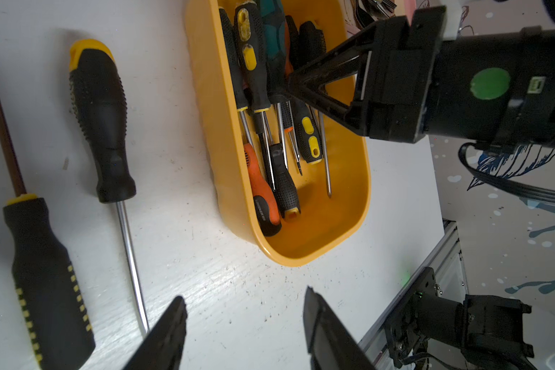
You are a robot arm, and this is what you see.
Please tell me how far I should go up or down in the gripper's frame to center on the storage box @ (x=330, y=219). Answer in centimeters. Down by 6.6 cm
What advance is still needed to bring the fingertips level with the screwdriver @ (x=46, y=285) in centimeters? ~2.3 cm
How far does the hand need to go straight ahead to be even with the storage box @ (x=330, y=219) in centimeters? ~13.5 cm
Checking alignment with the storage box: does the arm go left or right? Right
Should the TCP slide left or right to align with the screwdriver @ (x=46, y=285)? Left
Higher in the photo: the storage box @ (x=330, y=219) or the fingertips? The storage box @ (x=330, y=219)
